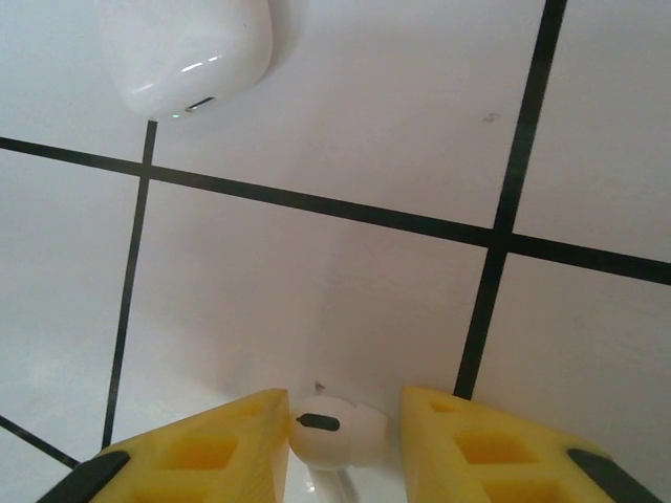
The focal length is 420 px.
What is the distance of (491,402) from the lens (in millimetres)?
86

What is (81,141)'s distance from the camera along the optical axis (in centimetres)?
13.1

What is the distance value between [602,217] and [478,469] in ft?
0.17

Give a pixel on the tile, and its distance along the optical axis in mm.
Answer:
(315,272), 101 mm

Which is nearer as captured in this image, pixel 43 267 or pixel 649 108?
pixel 649 108

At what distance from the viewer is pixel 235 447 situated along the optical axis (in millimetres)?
66

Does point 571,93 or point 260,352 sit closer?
point 571,93

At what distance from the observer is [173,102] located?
105 mm

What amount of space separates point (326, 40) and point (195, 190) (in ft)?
0.17

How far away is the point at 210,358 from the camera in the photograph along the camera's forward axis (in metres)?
0.11

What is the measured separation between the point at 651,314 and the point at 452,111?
0.06 m

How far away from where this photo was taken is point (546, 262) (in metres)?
0.08

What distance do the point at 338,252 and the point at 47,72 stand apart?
0.12 meters

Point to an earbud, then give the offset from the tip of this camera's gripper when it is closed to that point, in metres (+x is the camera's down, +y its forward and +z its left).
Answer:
(336, 432), offset (0.004, -0.004, 0.002)

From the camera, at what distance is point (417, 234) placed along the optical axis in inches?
3.60

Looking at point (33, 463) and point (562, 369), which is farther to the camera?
point (33, 463)

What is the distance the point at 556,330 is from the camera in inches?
3.21

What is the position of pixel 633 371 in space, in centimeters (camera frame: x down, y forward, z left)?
(2.2, 7.7, -5.6)

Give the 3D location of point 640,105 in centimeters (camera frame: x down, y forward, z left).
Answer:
(-2.8, 7.5, -5.6)
